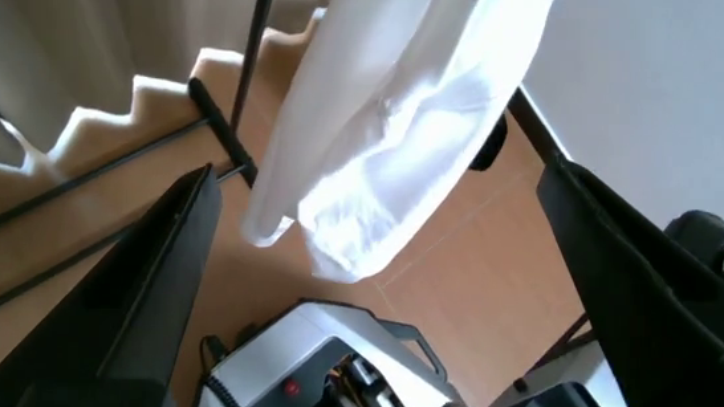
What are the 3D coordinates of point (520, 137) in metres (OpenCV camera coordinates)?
(0.581, -0.245, 1.606)

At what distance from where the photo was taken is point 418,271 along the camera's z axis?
4.341ft

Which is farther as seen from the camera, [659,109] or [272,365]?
[659,109]

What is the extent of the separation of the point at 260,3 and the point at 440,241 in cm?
93.4

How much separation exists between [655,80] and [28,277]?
1663 mm

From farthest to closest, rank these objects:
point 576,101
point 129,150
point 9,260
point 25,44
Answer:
1. point 576,101
2. point 129,150
3. point 9,260
4. point 25,44

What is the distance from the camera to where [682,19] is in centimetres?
108.2

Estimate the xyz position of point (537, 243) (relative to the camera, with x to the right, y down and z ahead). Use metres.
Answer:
(0.604, 0.136, 1.514)

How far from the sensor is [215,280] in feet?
3.63

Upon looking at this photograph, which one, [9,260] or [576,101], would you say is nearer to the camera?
[9,260]

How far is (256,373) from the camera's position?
85.3cm

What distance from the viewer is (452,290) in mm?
1348

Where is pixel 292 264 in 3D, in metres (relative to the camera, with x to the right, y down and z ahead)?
(-0.192, 0.166, 1.189)

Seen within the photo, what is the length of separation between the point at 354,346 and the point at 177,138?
715 mm

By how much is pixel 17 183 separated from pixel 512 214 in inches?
56.12

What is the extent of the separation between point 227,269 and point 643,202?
131.3 centimetres

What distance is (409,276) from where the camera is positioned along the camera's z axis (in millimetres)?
1307

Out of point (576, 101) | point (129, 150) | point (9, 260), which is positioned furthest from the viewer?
point (576, 101)

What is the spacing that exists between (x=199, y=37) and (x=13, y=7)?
0.49m

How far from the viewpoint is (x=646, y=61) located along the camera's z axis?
1196mm

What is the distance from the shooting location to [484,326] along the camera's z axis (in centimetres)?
135.5

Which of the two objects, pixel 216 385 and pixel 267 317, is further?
pixel 267 317

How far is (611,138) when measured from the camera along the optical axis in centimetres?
138.8
